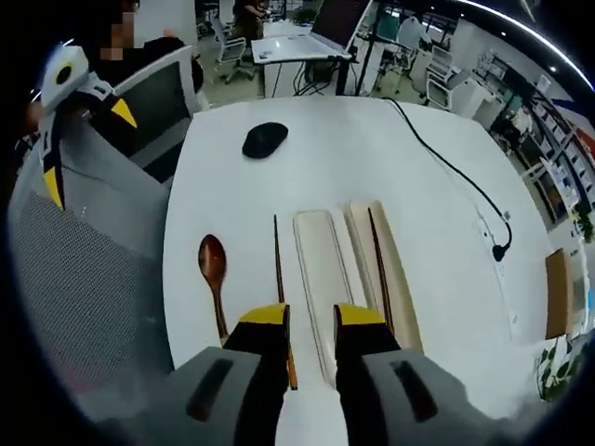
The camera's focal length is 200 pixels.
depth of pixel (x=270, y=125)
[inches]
It's roughly 13.5 in from the lens.

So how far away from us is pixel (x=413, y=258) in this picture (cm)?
It's 25.9 cm away.

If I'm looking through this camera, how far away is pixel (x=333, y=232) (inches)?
About 10.6 in.

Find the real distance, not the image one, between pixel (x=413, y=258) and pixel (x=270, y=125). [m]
Around 0.340 m, point to point.

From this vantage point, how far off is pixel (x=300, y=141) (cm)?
About 36.4 cm.

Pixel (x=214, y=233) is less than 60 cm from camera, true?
yes

